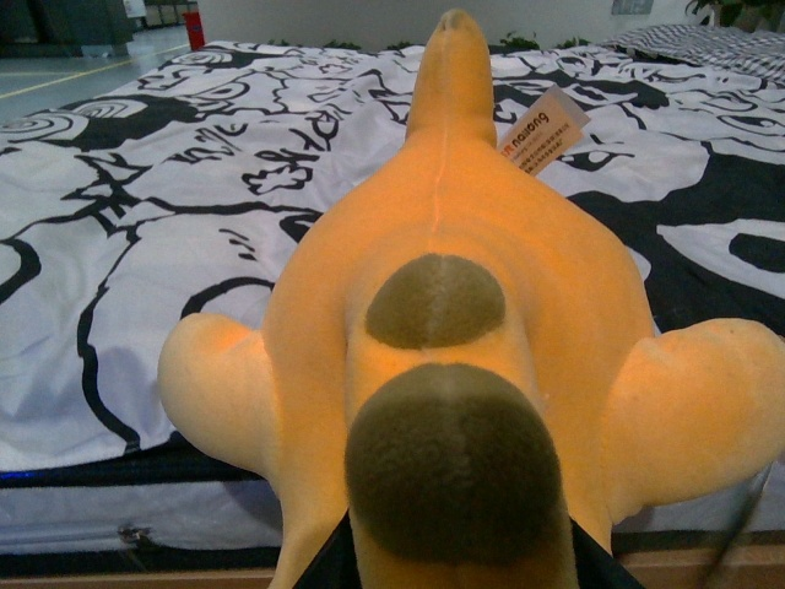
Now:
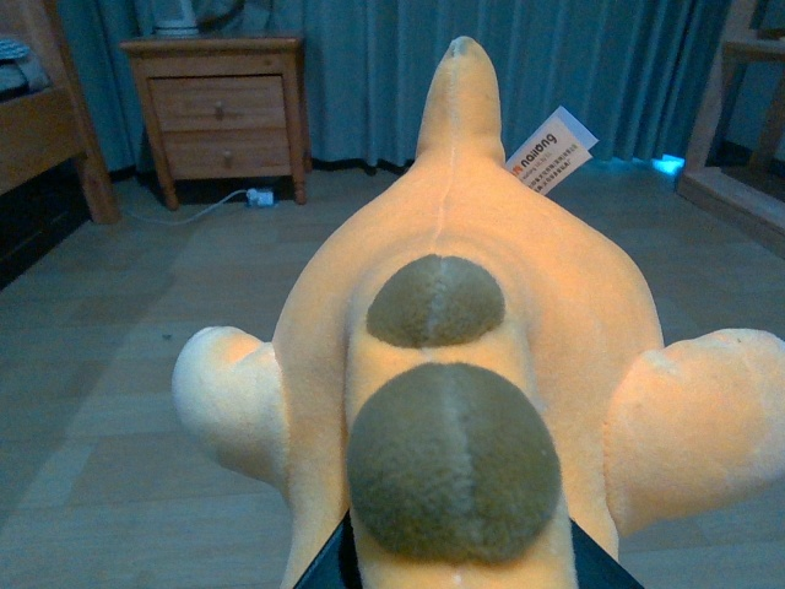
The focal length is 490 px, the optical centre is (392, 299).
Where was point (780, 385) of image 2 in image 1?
moved
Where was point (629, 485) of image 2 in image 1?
moved
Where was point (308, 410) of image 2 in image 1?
moved
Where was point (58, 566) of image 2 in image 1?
out of view
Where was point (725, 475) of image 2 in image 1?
moved
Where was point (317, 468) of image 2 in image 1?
moved
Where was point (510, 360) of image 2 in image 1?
on the gripper
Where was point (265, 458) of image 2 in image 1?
moved
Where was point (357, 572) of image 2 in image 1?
on the gripper
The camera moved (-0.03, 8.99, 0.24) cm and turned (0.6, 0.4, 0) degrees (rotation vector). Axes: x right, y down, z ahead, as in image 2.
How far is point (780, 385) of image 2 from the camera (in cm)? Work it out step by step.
Same point in image 1: it moved, so can't triangulate
Estimated depth ~ 10.7 cm
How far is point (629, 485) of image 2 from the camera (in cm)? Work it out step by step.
Same point in image 1: it moved, so can't triangulate
Estimated depth ~ 10.7 cm
